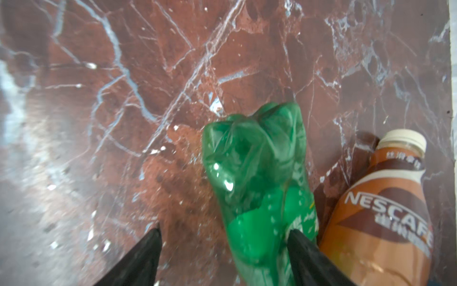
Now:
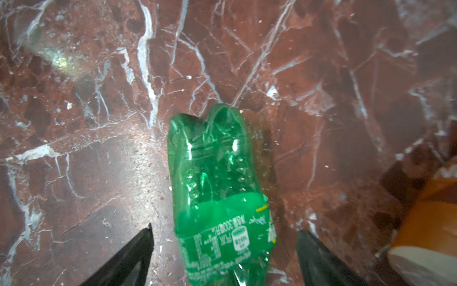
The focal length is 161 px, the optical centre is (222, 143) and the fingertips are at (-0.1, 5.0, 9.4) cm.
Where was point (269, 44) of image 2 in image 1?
[215, 43]
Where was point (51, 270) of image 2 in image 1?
out of view
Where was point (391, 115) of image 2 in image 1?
[320, 141]
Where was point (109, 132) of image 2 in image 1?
out of view
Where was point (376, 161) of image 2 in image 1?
[307, 184]
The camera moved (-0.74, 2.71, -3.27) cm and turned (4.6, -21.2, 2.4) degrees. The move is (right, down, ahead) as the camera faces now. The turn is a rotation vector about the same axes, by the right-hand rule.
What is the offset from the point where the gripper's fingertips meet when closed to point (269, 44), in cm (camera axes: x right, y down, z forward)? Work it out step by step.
Match in image 1: (215, 43)
Lens distortion: small, but non-square pixels can throw off triangulation
Depth ≈ 15.1 cm
Right of the camera ≈ 4.4 cm
Down from the camera ≈ -8.8 cm
From the fingertips = (right, down, depth) − fingertips = (4.4, -8.8, 15.1) − (-0.1, 5.0, 9.4) = (4.5, -13.8, 5.7) cm
Between the fingers? no
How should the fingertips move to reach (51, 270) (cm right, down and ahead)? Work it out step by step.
Match in image 1: out of view, so can't triangulate
Depth ≈ 14.7 cm
Right of the camera ≈ -15.7 cm
Down from the camera ≈ 10.9 cm
From the fingertips = (right, down, depth) − fingertips = (-15.7, 10.9, 14.7) − (-0.1, 5.0, 9.4) = (-15.6, 5.9, 5.3) cm
Between the fingers? no
